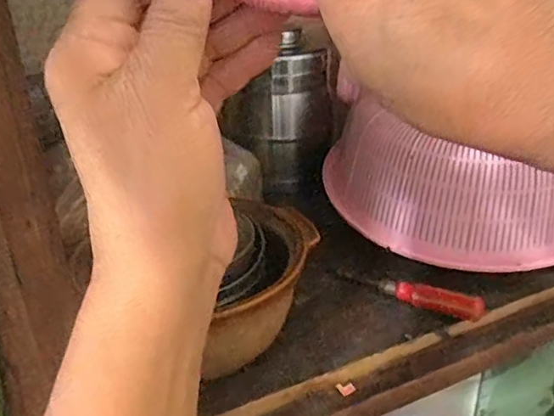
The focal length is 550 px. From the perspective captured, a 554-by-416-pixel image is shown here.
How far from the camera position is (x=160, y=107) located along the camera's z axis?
17.5 cm

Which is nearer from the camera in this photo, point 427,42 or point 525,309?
point 427,42

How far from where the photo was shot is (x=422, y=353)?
1.800 ft

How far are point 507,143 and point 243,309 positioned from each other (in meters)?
0.318

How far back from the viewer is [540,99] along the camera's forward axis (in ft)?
0.602

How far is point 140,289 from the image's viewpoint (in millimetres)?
179

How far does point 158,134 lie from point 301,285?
0.464 meters

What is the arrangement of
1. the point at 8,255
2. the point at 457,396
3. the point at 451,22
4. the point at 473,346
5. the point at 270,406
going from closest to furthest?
1. the point at 451,22
2. the point at 8,255
3. the point at 270,406
4. the point at 473,346
5. the point at 457,396

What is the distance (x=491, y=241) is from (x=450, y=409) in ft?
0.822

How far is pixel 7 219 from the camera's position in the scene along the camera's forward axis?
0.819 ft

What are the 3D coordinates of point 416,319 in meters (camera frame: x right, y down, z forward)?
(0.146, 0.116, 0.577)

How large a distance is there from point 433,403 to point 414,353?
0.209m

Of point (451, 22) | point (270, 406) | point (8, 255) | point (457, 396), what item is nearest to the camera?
point (451, 22)

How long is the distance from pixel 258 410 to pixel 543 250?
34.0cm

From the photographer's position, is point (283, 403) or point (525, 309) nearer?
point (283, 403)

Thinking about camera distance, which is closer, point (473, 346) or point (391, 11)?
point (391, 11)

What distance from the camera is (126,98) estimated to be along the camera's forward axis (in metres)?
0.174

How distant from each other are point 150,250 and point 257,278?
31.7cm

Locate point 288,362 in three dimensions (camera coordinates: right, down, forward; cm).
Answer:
(1.1, 14.8, 52.6)

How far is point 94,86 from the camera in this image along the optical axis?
177mm

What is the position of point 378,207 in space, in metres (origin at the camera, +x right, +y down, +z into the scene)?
(0.117, 0.000, 0.638)

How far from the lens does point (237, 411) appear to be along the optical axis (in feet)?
1.592

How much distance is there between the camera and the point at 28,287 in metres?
0.266
